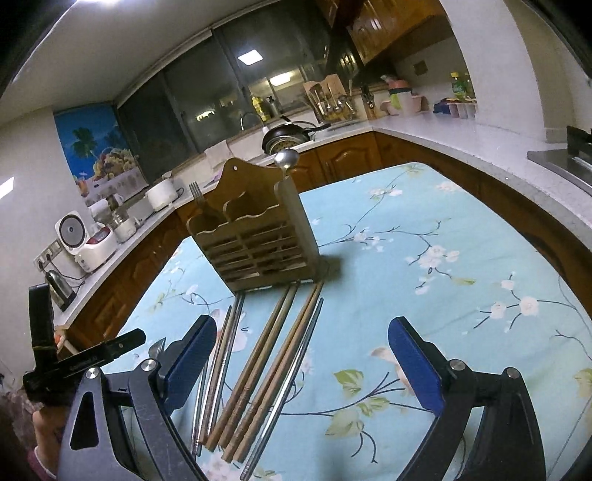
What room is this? a kitchen
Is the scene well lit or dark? well lit
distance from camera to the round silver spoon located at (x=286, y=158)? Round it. roughly 28cm
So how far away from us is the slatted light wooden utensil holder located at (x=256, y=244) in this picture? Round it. roughly 28cm
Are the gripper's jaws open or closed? open
